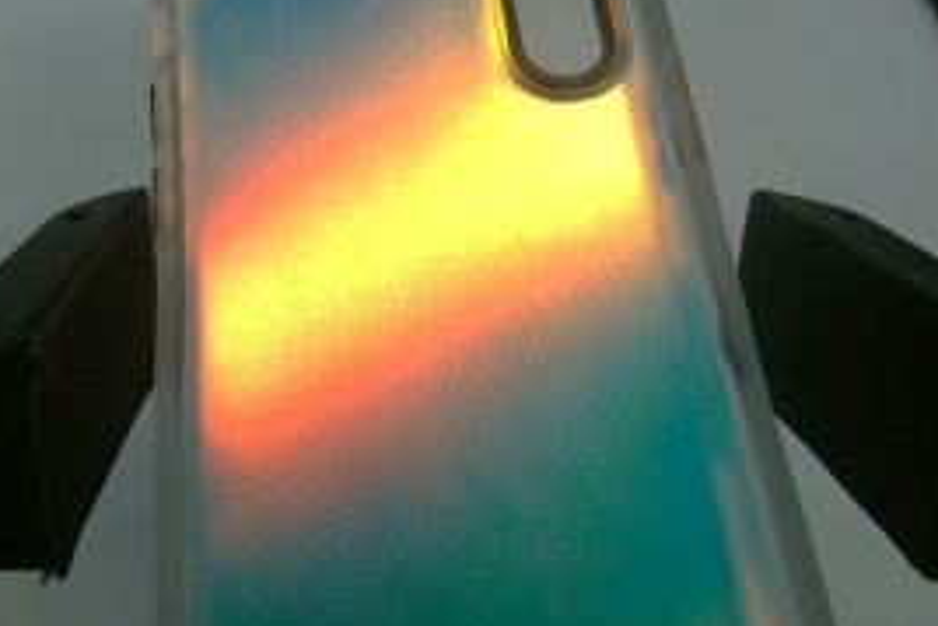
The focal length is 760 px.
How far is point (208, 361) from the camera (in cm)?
8.3
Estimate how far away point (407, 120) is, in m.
0.09
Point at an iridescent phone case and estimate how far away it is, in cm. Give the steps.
Pixel: (449, 278)
Edges: (160, 255), (730, 251)
Size in the image = sqrt((730 - 160)^2 + (255 - 251)^2) = 570 px
True size: about 6.5 cm
Depth = focal length * true size / size in the image = 760 * 6.5 / 570 = 8.7 cm
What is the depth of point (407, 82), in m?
0.09
